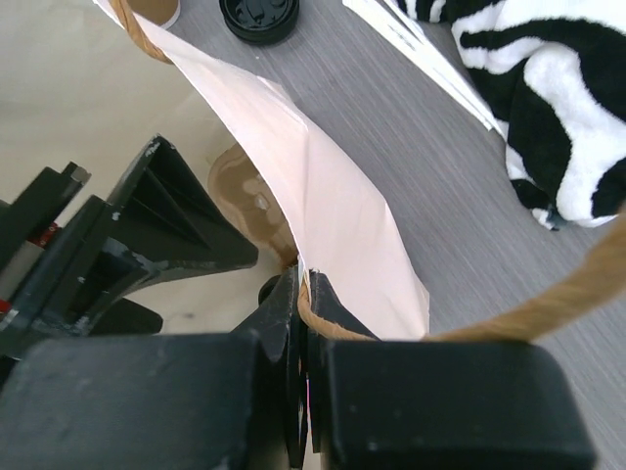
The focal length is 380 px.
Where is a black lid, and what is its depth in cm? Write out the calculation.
Pixel: (259, 22)
Edge pixels: (226, 22), (295, 22)
Span in pixels = 295 - 226 = 69 px
True span ≈ 7.9 cm
Depth = focal length · true span / span in pixels = 380 · 7.9 / 69 = 43.5 cm
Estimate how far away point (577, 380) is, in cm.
38.6
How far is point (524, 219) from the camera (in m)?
0.408
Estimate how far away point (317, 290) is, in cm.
12.0
